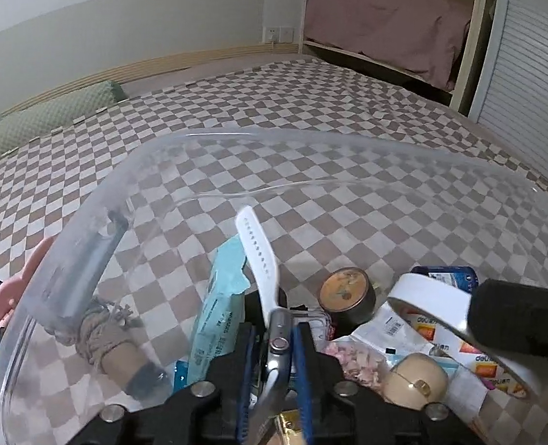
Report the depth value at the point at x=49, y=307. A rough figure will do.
11 cm
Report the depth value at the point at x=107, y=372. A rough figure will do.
23 cm
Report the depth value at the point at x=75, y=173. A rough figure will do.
54 cm
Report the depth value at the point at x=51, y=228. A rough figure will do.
41 cm
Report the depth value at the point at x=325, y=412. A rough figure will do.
7 cm
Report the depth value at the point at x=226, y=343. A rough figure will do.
20 cm
